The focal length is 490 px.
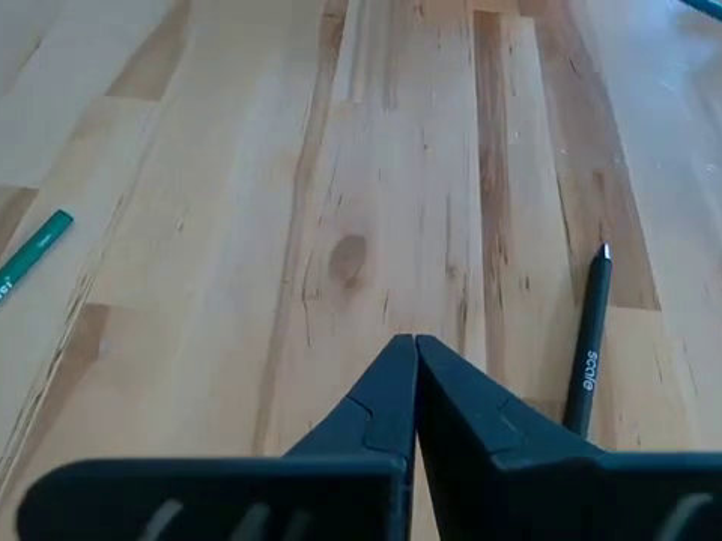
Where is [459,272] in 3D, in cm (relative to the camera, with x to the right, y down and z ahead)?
(4.7, 0.1, 23.3)

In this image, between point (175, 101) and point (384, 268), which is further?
point (175, 101)

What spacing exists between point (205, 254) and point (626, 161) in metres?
0.239

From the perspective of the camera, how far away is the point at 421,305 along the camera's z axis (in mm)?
222

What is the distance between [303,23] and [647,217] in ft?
0.796

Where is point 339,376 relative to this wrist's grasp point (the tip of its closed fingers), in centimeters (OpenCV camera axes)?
(-2.2, 2.5, 9.4)

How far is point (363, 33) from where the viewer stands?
320mm

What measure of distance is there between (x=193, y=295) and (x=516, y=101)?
0.724 ft

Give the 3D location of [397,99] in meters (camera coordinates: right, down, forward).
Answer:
(0.022, -0.102, 0.291)

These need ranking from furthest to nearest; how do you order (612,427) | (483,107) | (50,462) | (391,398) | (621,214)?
(483,107), (621,214), (612,427), (50,462), (391,398)

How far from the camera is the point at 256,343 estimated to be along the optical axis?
0.208 meters

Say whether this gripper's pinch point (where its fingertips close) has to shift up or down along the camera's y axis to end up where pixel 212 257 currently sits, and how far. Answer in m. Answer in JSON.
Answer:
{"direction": "up", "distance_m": 0.024}

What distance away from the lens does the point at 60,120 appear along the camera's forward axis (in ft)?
0.860

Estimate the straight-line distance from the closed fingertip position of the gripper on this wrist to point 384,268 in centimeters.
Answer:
12.4

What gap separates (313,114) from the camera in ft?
0.915

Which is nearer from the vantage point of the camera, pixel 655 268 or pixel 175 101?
pixel 655 268

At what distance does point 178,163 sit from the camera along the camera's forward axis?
25.4 centimetres

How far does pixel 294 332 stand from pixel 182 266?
0.061 metres

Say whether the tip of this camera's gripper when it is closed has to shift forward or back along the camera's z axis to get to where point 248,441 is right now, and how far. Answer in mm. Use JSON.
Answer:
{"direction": "forward", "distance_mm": 79}

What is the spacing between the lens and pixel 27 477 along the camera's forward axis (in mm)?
176

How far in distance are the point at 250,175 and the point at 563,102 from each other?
0.197 metres

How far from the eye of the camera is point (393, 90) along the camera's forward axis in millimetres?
294

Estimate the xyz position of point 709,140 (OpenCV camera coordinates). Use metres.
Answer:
(0.215, -0.080, 0.294)

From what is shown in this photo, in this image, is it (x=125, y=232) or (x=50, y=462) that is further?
(x=125, y=232)

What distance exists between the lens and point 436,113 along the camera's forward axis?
0.943 ft

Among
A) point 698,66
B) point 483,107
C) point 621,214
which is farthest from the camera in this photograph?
point 698,66

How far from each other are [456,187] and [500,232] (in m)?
0.034
